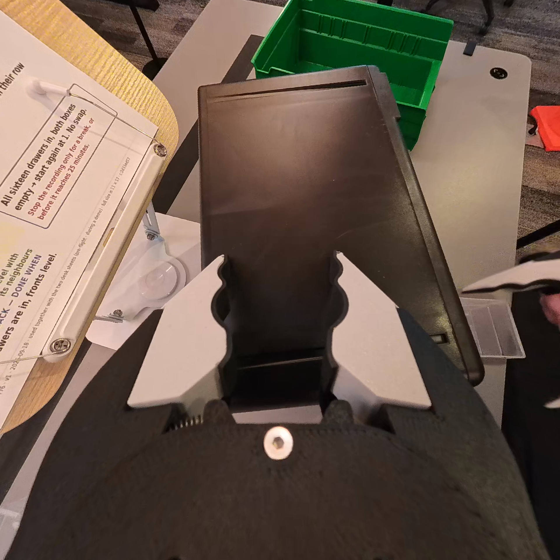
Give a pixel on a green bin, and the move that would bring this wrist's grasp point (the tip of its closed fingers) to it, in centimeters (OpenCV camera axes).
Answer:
(348, 45), offset (13.5, -44.6, 31.1)

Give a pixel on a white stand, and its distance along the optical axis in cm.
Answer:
[108,257], 19.7 cm

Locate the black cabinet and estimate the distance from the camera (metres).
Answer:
(303,169), 0.172 metres

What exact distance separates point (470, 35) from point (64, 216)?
100.00 inches

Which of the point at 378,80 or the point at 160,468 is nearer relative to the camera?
the point at 160,468

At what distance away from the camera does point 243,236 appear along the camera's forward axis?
0.159 metres

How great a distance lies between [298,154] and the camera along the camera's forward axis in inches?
6.93

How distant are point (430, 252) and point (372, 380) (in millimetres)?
122

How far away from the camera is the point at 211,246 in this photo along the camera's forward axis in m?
0.158

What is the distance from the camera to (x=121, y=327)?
352 mm

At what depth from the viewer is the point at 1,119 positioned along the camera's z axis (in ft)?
0.564

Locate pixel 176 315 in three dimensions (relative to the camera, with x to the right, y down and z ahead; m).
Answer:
(-0.038, 0.013, 0.088)

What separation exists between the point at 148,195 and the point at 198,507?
25.3cm

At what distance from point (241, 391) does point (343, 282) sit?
0.084 meters

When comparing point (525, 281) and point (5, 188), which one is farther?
point (525, 281)

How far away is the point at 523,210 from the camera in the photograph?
46.10 inches

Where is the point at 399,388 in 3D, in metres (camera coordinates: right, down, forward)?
(0.032, 0.029, 0.063)

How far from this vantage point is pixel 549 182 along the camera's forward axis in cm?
121.8

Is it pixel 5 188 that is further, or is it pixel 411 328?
pixel 5 188

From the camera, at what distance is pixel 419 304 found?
144 mm
